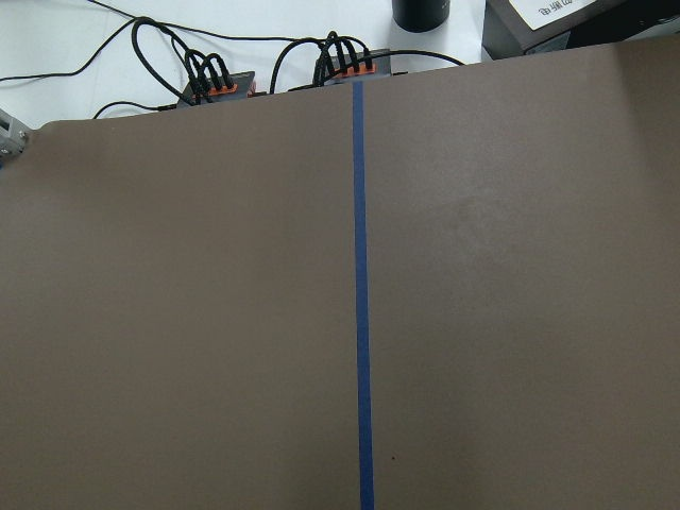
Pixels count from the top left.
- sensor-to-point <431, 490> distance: 355 mm
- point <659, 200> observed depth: 387 mm
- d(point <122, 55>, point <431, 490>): 686 mm
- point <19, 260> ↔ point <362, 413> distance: 378 mm
